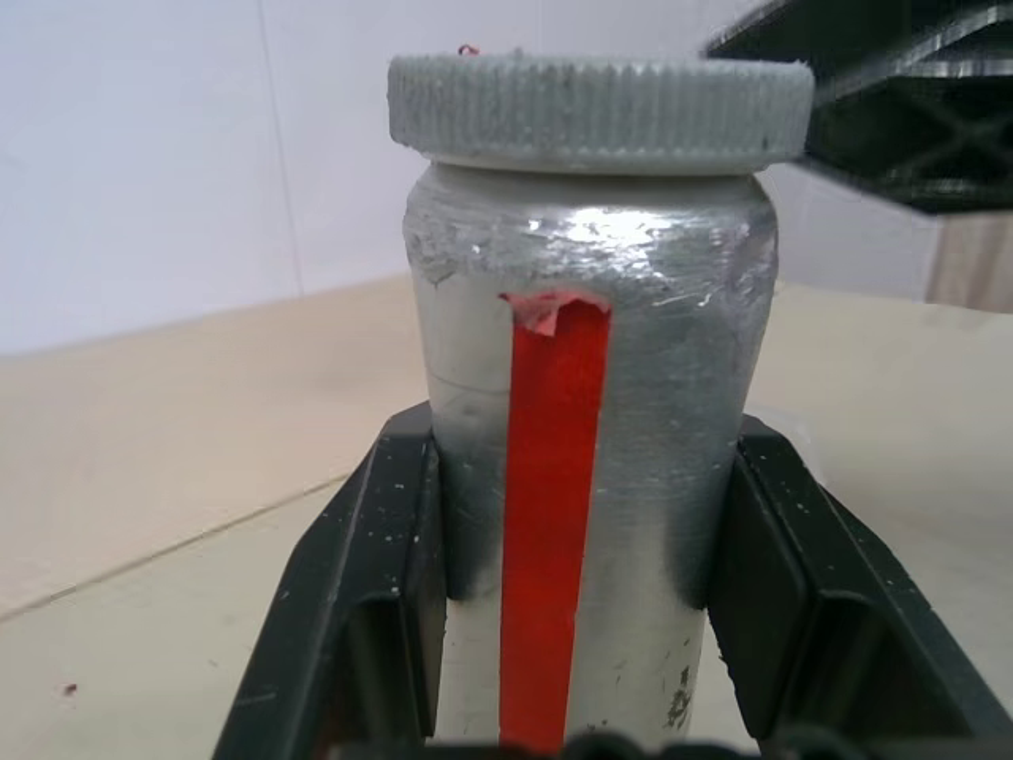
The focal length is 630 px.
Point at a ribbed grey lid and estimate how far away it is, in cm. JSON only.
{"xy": [600, 111], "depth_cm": 5.5}
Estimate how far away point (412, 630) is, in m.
0.061
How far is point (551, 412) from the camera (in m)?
0.062
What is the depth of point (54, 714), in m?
0.183
